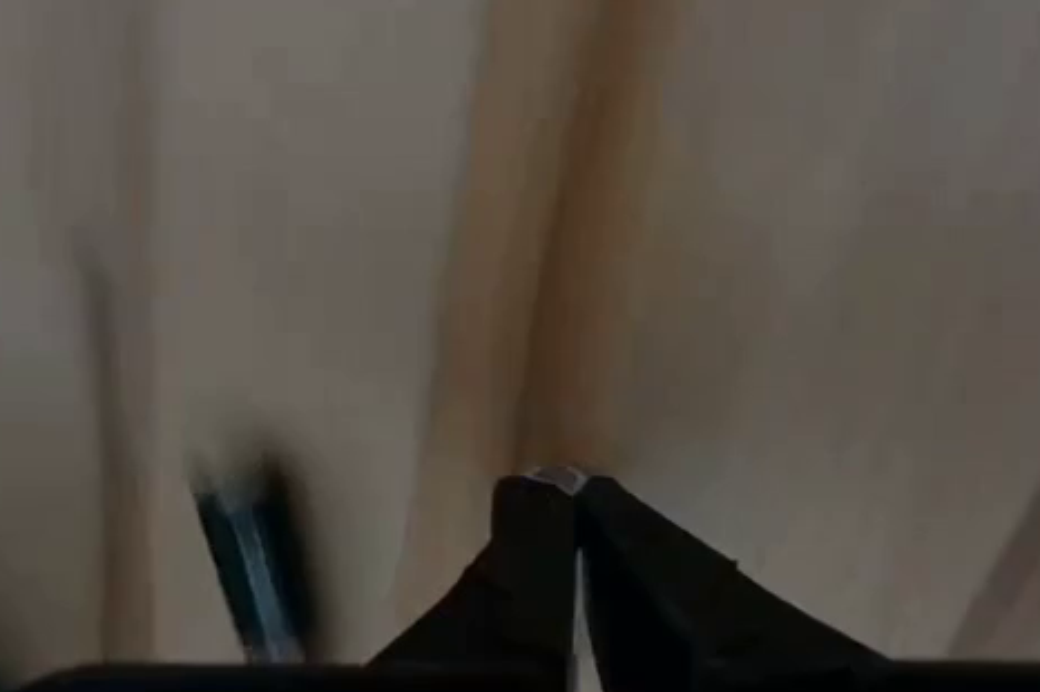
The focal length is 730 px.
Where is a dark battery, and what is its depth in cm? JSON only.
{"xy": [248, 565], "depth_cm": 11.4}
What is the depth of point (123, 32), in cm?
9.1
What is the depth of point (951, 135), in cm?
8.7
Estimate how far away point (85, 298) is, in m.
0.107
